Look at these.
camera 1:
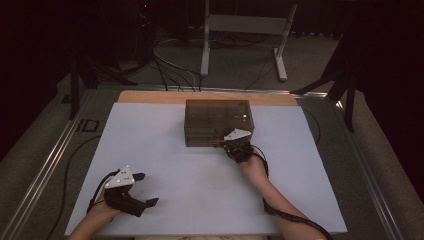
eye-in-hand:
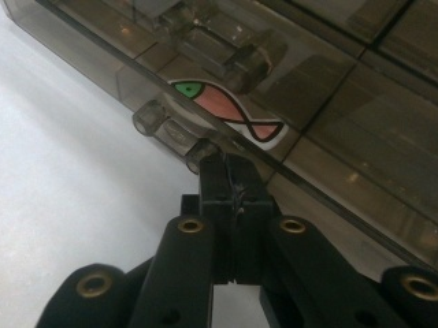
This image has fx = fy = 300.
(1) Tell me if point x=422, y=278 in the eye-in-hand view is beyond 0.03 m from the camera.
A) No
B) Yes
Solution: B
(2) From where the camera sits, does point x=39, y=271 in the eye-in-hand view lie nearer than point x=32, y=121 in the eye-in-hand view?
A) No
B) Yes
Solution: B
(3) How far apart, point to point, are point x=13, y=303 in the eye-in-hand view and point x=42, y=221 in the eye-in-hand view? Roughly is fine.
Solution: 0.03 m
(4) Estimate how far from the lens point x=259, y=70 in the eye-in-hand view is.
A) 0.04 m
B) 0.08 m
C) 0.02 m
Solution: B
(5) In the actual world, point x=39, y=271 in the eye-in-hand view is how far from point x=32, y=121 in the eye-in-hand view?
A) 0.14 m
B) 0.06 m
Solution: B
